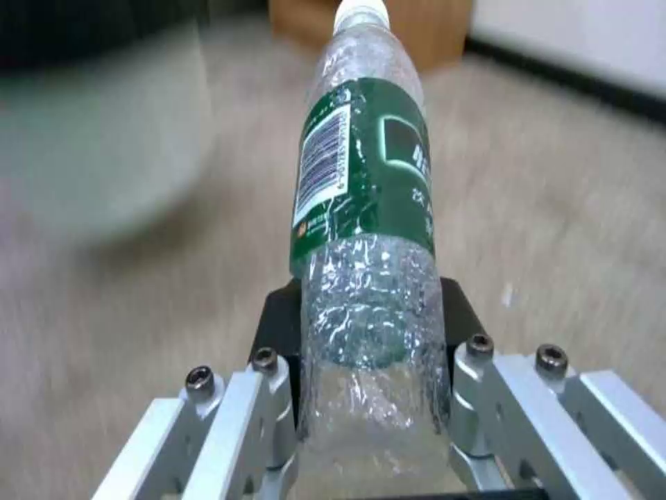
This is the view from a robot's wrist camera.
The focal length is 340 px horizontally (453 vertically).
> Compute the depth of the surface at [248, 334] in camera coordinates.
roughly 31.6 centimeters
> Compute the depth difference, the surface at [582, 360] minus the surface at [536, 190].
roughly -15.9 centimeters
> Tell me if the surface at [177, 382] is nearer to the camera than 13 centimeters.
no
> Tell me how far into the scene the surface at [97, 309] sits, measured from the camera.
roughly 33.1 centimeters
